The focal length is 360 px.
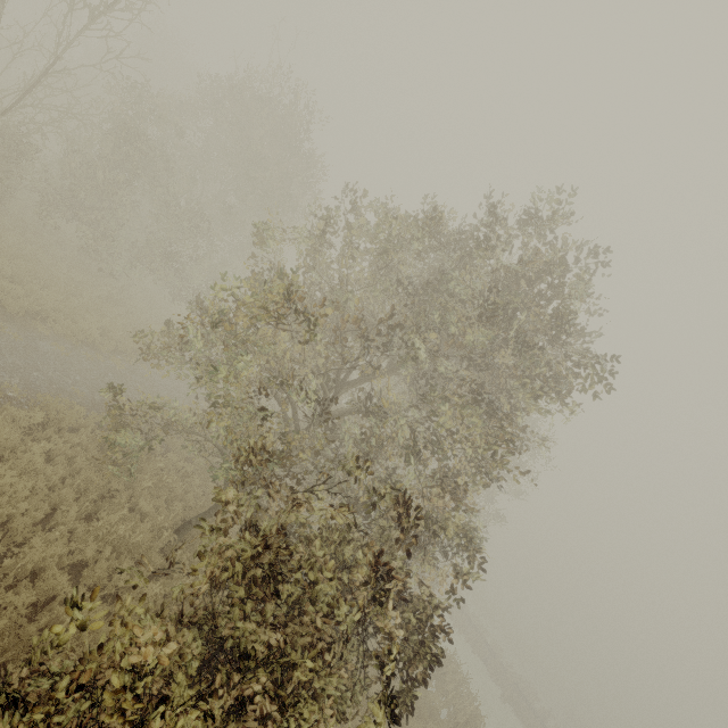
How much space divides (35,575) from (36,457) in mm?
2384

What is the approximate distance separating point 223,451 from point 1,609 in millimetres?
5095

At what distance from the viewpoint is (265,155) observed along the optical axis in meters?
18.1

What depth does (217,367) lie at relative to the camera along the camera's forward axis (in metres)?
6.36

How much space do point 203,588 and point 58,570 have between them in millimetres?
5597

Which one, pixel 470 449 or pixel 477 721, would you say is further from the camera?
pixel 477 721

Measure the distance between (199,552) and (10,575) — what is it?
5.20 m

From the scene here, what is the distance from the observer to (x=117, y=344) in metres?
15.8

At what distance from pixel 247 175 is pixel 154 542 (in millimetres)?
16278

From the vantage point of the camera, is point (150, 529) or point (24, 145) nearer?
point (150, 529)

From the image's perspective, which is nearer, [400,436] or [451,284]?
[451,284]

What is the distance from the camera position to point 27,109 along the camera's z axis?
2895 cm

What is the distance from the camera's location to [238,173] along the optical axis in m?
18.9

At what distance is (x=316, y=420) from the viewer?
10.3 meters

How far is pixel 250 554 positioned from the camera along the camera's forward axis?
4.12 m

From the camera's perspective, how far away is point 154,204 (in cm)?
1616

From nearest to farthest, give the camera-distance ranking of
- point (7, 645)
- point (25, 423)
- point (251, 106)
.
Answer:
point (7, 645) < point (25, 423) < point (251, 106)

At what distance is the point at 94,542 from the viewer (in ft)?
24.9

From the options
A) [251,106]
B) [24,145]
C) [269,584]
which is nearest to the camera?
[269,584]

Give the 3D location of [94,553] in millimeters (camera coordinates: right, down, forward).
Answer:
(-5517, 3884, 7465)

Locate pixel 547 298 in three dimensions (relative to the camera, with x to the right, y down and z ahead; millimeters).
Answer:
(3730, -1328, 7391)

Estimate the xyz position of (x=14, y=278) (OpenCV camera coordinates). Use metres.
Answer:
(-11.99, -2.94, 12.48)
